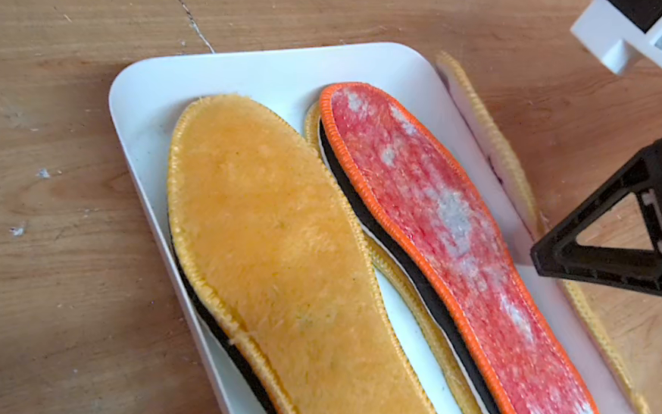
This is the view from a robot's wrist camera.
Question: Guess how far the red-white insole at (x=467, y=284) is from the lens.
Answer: About 26.0 cm.

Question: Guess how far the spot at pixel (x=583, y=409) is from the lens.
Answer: About 24.7 cm.

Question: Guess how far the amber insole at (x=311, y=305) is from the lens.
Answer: About 21.5 cm.

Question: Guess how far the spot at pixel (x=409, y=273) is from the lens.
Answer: About 25.7 cm.

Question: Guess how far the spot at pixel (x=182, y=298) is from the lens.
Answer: About 20.8 cm.

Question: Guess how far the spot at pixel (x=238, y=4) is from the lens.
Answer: About 34.0 cm.

